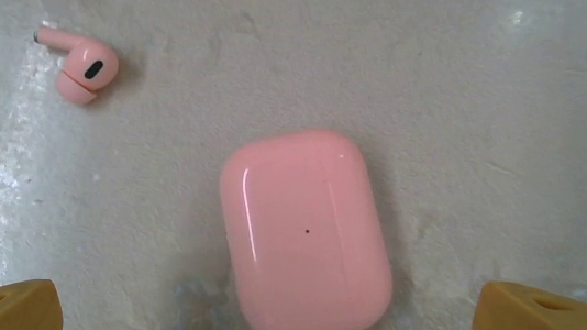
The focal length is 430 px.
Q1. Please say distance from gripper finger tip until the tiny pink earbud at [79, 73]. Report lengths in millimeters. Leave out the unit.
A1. 92

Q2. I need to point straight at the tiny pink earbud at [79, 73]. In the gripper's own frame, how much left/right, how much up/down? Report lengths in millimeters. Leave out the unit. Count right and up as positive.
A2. -60, 31

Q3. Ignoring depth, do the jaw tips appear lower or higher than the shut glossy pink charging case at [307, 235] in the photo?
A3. lower

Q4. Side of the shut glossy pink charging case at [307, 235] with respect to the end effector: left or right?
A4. right

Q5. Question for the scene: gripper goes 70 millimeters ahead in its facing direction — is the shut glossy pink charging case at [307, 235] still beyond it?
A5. nope

